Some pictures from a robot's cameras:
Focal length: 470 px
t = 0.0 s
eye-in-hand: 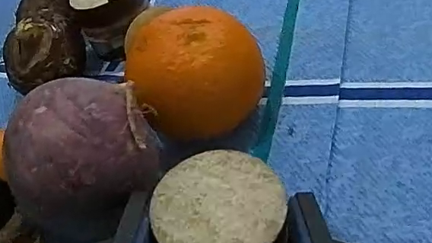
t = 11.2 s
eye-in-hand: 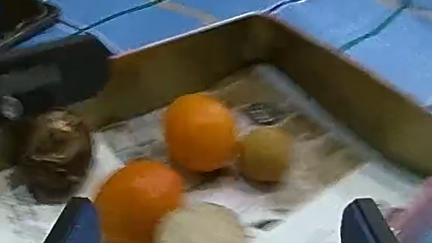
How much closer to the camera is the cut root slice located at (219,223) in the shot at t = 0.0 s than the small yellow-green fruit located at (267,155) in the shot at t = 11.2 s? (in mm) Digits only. 112
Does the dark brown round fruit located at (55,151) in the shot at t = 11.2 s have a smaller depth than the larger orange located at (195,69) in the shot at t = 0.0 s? no
